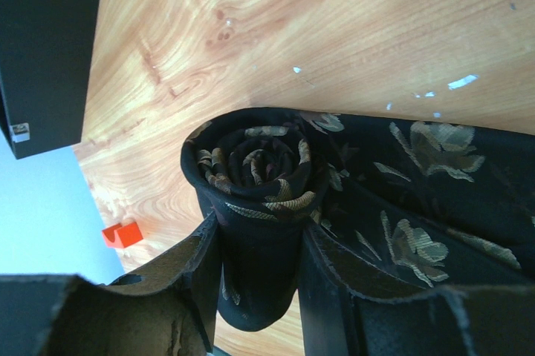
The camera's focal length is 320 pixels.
Q: fingers to the black divided box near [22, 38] how far
(in centimeters) Reply in plain English.
A: Around 25.1 centimetres, I'd say.
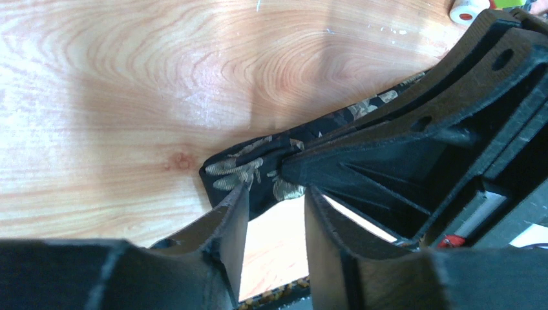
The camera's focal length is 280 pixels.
Q: fingers to the roll how far
(in centimeters) Reply in plain English.
A: Around 23.8 centimetres, I'd say.
